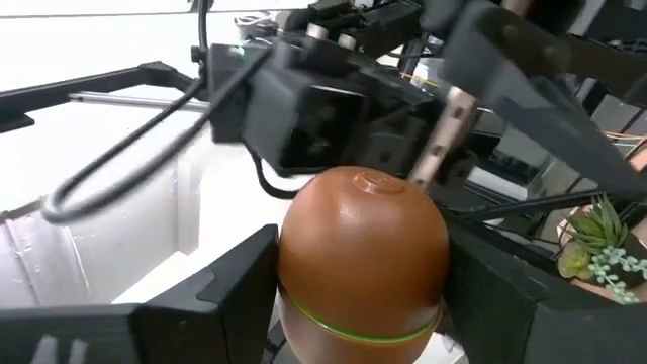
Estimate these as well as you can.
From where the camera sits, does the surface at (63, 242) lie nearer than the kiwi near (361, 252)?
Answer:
no
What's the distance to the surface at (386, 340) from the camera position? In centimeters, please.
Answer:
Roughly 8.3 centimeters.
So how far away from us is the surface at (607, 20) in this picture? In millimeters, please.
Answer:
It's roughly 814 millimeters from the lens.
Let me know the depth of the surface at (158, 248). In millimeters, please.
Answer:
I'd estimate 3178 millimeters.
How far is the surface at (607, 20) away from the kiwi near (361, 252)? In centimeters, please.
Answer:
Roughly 109.1 centimeters in a straight line.
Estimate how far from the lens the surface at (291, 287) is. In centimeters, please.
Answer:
Its depth is about 8.8 centimeters.
